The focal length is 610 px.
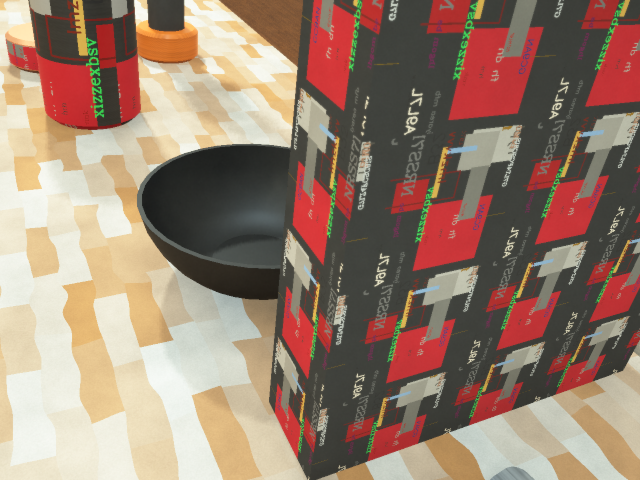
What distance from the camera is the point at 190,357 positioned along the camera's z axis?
34.6cm

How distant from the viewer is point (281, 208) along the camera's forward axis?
0.461 meters

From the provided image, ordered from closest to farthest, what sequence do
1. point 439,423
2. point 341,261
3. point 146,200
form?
point 341,261 < point 439,423 < point 146,200

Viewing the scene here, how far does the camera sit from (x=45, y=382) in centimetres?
32.0

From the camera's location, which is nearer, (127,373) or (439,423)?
(439,423)

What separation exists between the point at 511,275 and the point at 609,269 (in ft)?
0.221

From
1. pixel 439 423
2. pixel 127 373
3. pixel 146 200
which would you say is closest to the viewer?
pixel 439 423

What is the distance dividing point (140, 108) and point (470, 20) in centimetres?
48.0

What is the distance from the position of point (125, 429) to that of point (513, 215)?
8.25 inches

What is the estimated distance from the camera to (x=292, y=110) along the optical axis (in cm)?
66.0

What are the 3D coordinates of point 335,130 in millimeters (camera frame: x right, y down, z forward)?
(5, -37, 205)

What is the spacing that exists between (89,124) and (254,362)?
32.7 centimetres

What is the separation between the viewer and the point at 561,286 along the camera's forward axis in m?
0.288

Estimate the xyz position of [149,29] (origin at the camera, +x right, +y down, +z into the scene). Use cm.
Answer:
(-20.4, -25.1, 73.0)

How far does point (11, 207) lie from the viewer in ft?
1.480

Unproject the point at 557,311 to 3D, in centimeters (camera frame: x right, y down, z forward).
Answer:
(11.6, 3.5, 29.9)

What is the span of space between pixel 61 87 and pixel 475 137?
0.448m

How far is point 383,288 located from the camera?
0.233 meters

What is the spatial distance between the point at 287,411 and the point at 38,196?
286 millimetres

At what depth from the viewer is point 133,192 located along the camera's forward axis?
487mm

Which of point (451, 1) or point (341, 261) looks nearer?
point (451, 1)

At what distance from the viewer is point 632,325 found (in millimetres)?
344

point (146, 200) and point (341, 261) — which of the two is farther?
point (146, 200)
